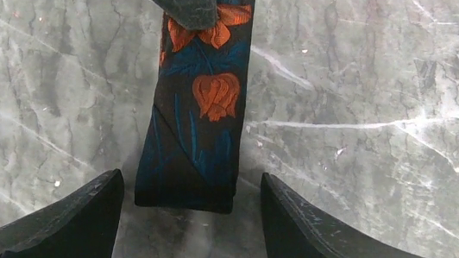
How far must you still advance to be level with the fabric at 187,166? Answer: about 5mm
